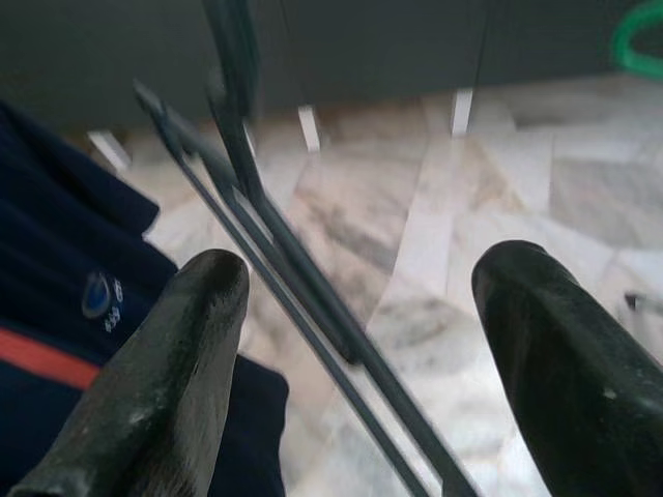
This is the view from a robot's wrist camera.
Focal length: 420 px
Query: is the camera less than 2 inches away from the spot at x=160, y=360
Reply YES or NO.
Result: NO
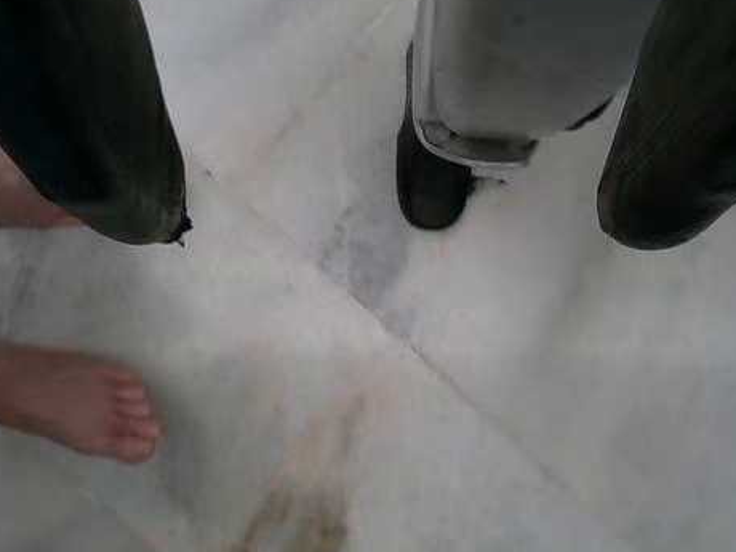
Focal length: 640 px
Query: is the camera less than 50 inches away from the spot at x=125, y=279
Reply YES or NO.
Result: YES
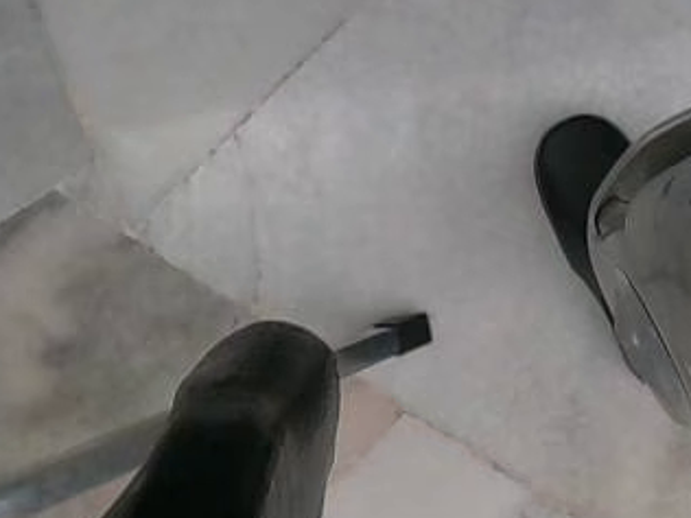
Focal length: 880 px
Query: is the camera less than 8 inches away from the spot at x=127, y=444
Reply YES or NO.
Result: NO
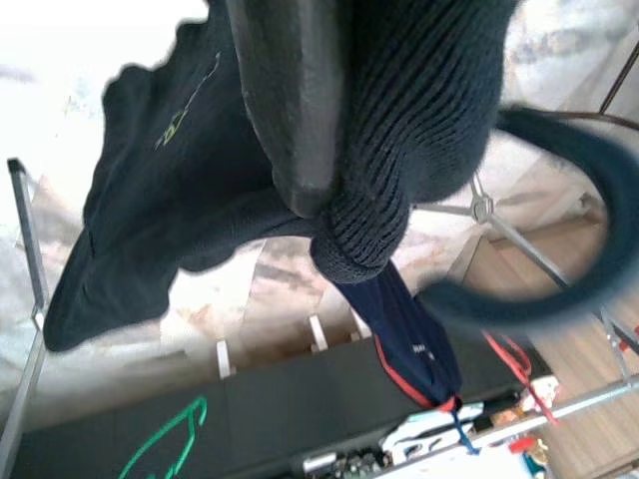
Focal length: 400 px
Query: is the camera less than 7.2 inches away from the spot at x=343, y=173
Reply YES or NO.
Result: YES
